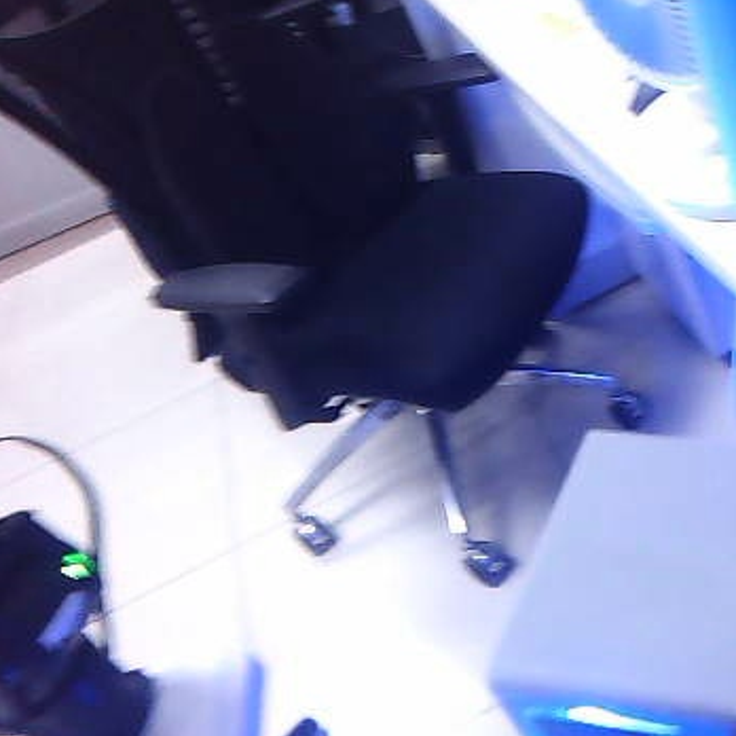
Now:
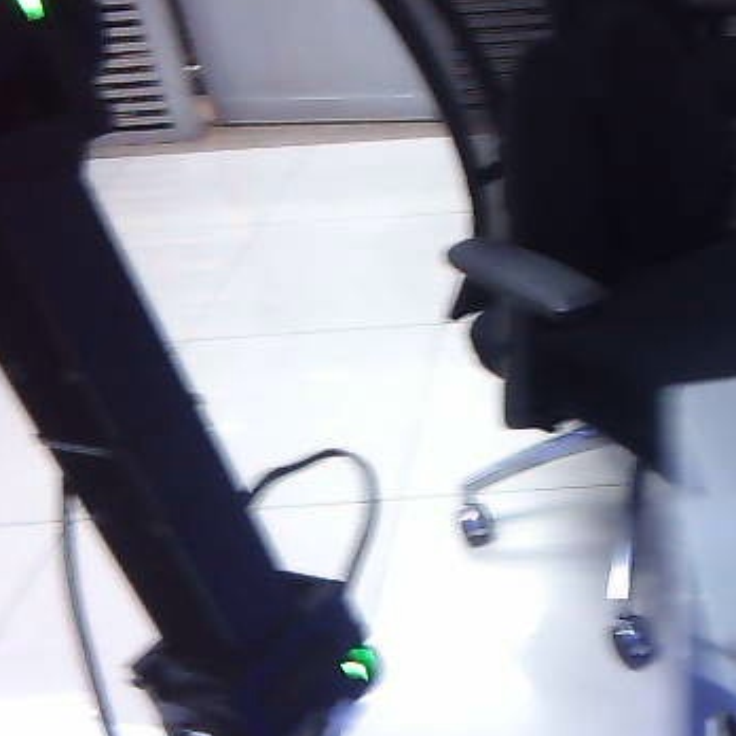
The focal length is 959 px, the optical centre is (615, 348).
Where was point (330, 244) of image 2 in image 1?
[85, 355]
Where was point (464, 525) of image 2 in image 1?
[304, 539]
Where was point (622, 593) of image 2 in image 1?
[461, 528]
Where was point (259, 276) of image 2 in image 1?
[24, 413]
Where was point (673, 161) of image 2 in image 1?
[337, 140]
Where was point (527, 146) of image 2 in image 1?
[186, 175]
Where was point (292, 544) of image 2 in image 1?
[151, 630]
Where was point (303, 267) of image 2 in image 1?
[65, 387]
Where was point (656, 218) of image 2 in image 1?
[345, 195]
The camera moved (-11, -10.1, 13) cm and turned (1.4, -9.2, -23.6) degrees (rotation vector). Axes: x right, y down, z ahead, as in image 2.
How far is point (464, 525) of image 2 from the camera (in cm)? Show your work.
Match in image 1: (304, 539)
Lens distortion: small
Without the rotation = (304, 539) rotated by (-1.4, 9.2, 23.6) degrees = (410, 449)
Parallax in y = 449 - 525 = -76 px
Pixels from centre = 449 - 348 = 101 px
Depth = (focal length * move down - pixels from centre * move ahead) / parallax = (959 * (-10.1) - 101 * 13) / (-76) = (-9685.9 - 1313) / (-76) = -10998.9 / (-76) = 144.7 cm
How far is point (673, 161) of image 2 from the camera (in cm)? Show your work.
Match in image 1: (337, 140)
Lens distortion: small
Without the rotation = (337, 140) rotated by (-1.4, 9.2, 23.6) degrees = (592, 109)
Parallax in x = 592 - 673 = -81 px
Pixels from centre = 592 - 615 = -23 px
Depth = (focal length * move right - pixels from centre * move ahead) / parallax = (959 * (-11) - (-23) * 13) / (-81) = (-10549 - (-299)) / (-81) = -10250 / (-81) = 126.5 cm
